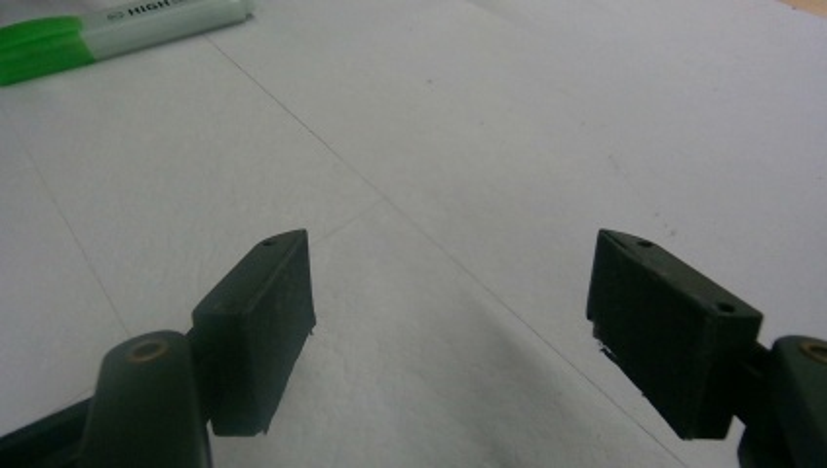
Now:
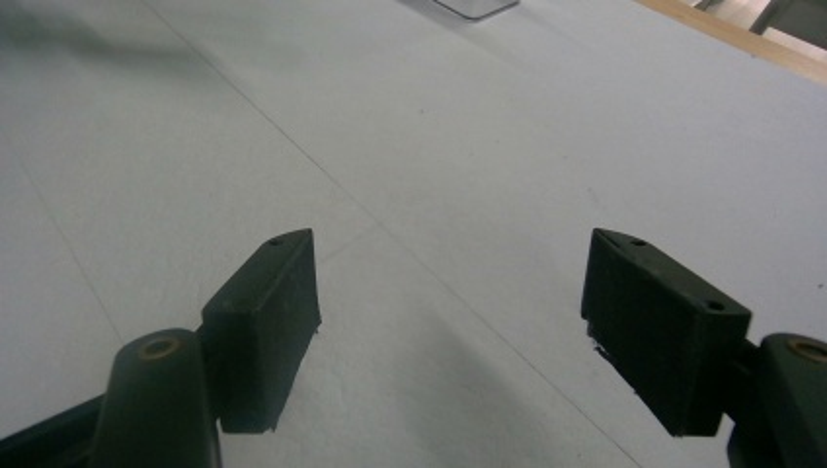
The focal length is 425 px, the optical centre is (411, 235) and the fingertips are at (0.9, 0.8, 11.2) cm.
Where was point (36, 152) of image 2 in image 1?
[37, 135]
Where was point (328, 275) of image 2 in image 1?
[331, 252]
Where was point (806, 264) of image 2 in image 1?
out of view
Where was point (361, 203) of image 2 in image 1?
[366, 177]
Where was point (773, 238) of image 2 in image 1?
[815, 204]
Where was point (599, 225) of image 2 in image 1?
[621, 194]
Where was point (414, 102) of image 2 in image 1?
[421, 72]
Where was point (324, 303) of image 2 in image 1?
[327, 281]
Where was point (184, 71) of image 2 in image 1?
[184, 49]
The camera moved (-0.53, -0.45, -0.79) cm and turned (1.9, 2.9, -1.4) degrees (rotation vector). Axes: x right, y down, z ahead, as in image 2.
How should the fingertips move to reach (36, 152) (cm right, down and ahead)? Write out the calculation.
In image 1: (37, 135)
Lens distortion: small
With the camera's turn undone = (37, 135) rotated by (-1.9, -2.9, 1.4) degrees = (3, 136)
Parallax in x = 3 - 36 = -33 px
Pixels from centre = 3 - 411 = -408 px
Depth = (focal length * move right - pixels from centre * move ahead) / parallax = (425 * (-0.53) - (-408) * (-0.79)) / (-33) = (-225.25 - 322.32) / (-33) = -547.57 / (-33) = 16.6 cm
Right of the camera: about -14.8 cm
Down from the camera: about -3.3 cm
From the fingertips = (right, down, depth) - fingertips = (-14.8, -3.3, 16.6) - (0.9, 0.8, 11.2) = (-15.7, -4.1, 5.4) cm
If I closed now, would that point be between the fingertips? no
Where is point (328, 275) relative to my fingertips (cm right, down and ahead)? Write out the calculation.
In image 1: (331, 252)
Lens distortion: small
With the camera's turn undone = (331, 252) rotated by (-1.9, -2.9, 1.4) degrees = (308, 264)
Parallax in x = 308 - 328 = -20 px
Pixels from centre = 308 - 411 = -103 px
Depth = (focal length * move right - pixels from centre * move ahead) / parallax = (425 * (-0.53) - (-103) * (-0.79)) / (-20) = (-225.25 - 81.37) / (-20) = -306.62 / (-20) = 15.3 cm
Right of the camera = (x - centre x) * depth / focal length = (328 - 411) * 15.3 / 425 = -3.0 cm
Down from the camera = (y - centre y) * depth / focal length = (275 - 235) * 15.3 / 425 = 1.4 cm
From the fingertips = (right, down, depth) - fingertips = (-3.0, 1.4, 15.3) - (0.9, 0.8, 11.2) = (-3.9, 0.6, 4.1) cm
If I closed now, would that point be between the fingertips? no
